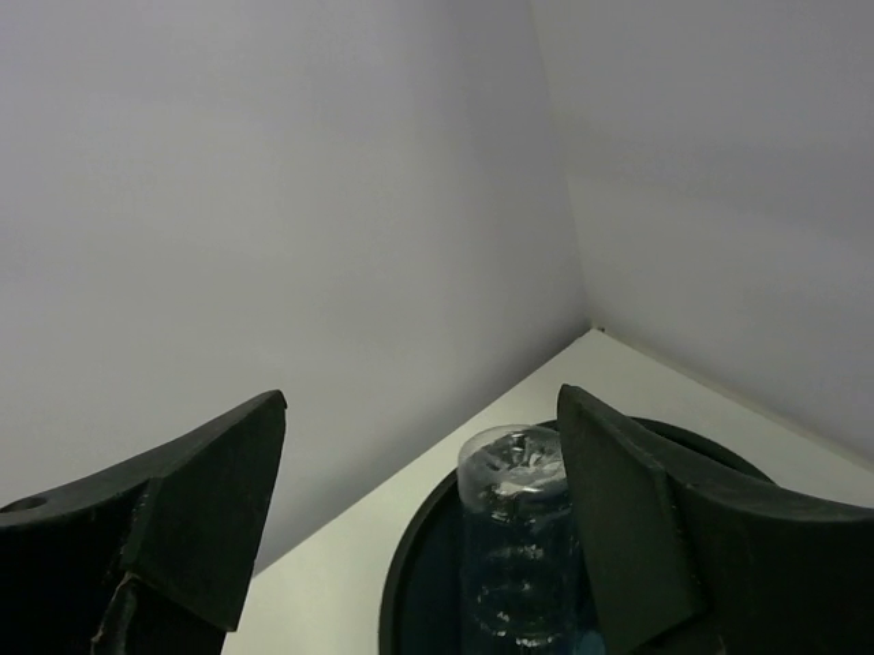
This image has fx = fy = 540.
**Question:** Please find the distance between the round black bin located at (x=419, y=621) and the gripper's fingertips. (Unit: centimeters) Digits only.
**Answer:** 15.9

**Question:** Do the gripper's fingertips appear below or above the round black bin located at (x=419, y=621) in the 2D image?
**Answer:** above

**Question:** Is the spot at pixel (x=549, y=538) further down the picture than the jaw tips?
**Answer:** yes

